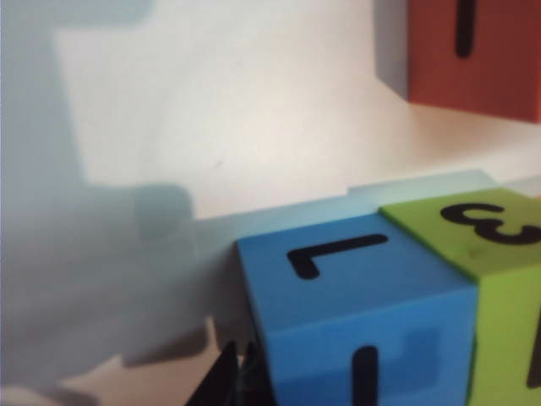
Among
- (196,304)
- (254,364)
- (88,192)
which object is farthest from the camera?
(196,304)

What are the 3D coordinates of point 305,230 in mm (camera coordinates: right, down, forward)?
(9, 9, 128)

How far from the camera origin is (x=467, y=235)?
10.8cm

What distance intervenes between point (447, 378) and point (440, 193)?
0.07 meters

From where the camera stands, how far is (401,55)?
0.390 ft

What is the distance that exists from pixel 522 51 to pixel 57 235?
0.413 feet

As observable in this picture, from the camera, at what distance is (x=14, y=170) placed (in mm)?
105

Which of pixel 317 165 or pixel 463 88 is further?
pixel 317 165

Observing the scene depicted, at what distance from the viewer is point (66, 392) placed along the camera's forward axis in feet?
0.43

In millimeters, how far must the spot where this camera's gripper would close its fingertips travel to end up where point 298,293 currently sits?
22

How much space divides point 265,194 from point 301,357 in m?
0.06

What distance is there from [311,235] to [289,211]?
11 mm

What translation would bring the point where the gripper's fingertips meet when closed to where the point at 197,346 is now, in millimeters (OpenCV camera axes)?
(-19, 13, 43)

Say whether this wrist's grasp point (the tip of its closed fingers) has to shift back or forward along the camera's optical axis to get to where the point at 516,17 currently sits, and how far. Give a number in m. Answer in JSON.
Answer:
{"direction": "back", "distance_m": 0.018}

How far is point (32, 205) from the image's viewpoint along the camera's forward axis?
0.11m

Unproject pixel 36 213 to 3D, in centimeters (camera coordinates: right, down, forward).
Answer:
(-6.9, 0.3, 11.0)

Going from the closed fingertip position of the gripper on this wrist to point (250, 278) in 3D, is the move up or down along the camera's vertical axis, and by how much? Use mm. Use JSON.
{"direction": "up", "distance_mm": 18}

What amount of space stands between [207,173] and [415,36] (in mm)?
73

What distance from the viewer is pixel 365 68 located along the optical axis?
11.8cm

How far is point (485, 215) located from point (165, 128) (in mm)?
100

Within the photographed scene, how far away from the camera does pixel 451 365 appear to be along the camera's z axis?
95 mm

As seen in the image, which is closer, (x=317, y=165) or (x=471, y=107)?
(x=471, y=107)

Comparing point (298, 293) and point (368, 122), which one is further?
point (368, 122)

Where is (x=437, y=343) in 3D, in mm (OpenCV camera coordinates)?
(38, 33, 92)

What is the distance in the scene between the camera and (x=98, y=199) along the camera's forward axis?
0.11m

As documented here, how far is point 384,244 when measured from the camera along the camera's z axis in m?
0.11

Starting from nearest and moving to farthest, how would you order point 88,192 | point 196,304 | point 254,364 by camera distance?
point 254,364
point 88,192
point 196,304
